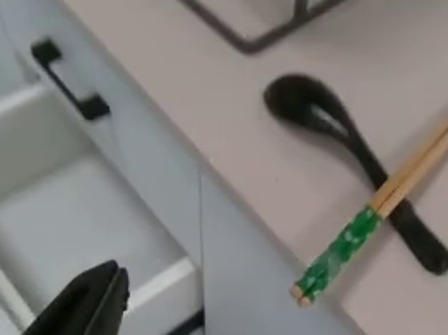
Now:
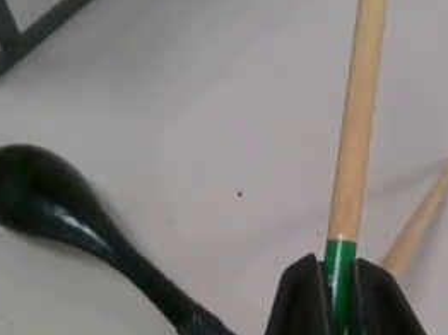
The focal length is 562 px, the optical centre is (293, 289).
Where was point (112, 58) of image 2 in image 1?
[354, 35]
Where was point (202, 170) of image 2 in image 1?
[404, 114]
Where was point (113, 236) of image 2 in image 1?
[351, 129]
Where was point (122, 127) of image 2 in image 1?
[356, 78]
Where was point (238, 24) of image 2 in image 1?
[442, 28]
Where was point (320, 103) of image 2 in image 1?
out of view
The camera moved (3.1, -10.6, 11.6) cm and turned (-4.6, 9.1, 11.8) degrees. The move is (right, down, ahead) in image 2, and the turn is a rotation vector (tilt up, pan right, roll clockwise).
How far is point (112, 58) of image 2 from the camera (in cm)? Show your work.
Match in image 1: (354, 35)
Lens distortion: small
Without the rotation = (354, 35) rotated by (4.6, -9.1, -11.8) degrees = (205, -20)
Disparity in x = 205 - 112 = 93 px
Pixels from centre = 205 - 293 = -88 px
Depth = (focal length * move right - pixels from centre * move ahead) / disparity = (562 * 3.1 - (-88) * 11.6) / 93 = (1742.2 - (-1020.8)) / 93 = 2763 / 93 = 29.7 cm
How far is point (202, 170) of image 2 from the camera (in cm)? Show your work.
Match in image 1: (404, 114)
Lens distortion: small
Without the rotation = (404, 114) rotated by (4.6, -9.1, -11.8) degrees = (273, 56)
Disparity in y = 56 - 170 = -114 px
Pixels from centre = 56 - 289 = -233 px
Depth = (focal length * move down - pixels from centre * move ahead) / disparity = (562 * (-10.6) - (-233) * 11.6) / (-114) = (-5957.2 - (-2702.8)) / (-114) = -3254.4 / (-114) = 28.5 cm
